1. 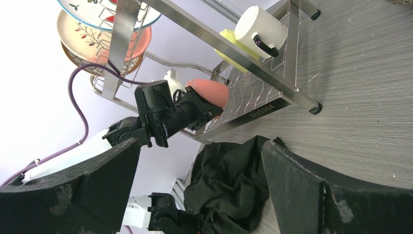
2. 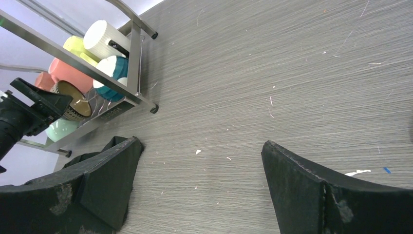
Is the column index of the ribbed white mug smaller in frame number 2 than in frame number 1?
Yes
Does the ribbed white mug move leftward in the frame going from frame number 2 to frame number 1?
No
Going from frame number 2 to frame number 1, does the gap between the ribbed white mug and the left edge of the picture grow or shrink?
Grow
